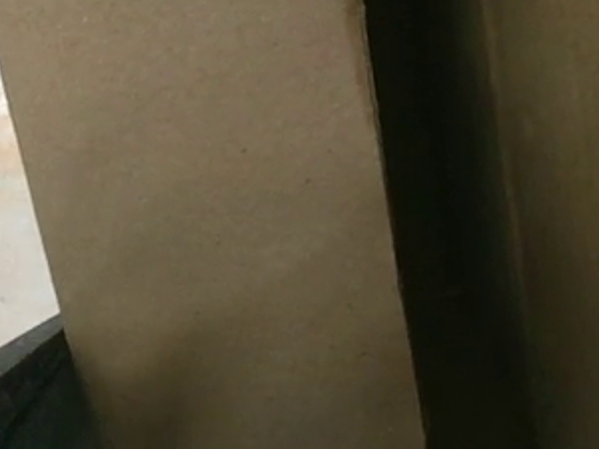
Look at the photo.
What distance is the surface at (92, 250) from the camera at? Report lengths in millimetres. 110 millimetres
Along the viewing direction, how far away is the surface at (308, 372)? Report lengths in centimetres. 10.8 centimetres
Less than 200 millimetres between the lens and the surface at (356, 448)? Yes
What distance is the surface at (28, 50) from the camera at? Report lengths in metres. 0.104 metres
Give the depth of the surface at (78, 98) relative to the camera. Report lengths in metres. 0.104 metres
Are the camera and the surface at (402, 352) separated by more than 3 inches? Yes
